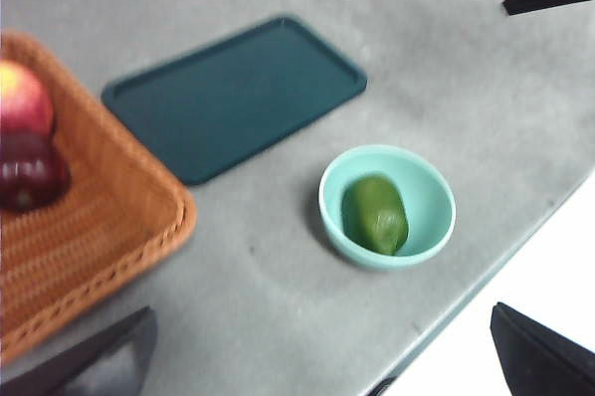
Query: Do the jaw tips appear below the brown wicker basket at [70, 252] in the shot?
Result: Yes.
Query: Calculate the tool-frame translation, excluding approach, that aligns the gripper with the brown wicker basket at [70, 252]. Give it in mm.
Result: The alignment correction needed for the brown wicker basket at [70, 252] in the gripper frame is 210 mm to the left and 92 mm down.
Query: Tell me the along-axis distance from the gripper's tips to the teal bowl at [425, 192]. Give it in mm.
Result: The remaining forward travel before the fingers are even with the teal bowl is 298 mm.
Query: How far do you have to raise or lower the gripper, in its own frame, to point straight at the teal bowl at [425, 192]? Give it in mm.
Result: The up/down move of the end effector in its own frame that lines it up with the teal bowl at [425, 192] is 64 mm down.
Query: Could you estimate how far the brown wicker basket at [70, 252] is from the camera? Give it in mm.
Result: Relative to the camera, the brown wicker basket sits at a depth of 370 mm.
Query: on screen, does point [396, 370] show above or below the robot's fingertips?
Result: In the picture, point [396, 370] is below the robot's fingertips.
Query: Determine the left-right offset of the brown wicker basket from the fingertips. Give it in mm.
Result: The sideways correction needed to align the end effector with the brown wicker basket is 210 mm to the left.
